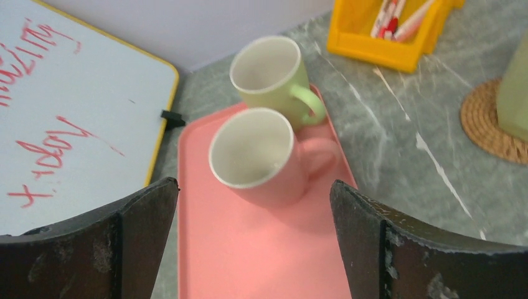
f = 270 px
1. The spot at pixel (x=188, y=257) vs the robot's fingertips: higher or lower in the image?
lower
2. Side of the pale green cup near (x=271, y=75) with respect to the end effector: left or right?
right
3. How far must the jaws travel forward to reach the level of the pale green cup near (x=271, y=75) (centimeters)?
20.8 cm
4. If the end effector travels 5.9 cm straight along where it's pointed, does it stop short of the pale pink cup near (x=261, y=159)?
yes
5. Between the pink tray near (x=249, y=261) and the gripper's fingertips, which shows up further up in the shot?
the gripper's fingertips
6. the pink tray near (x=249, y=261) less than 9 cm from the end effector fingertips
no
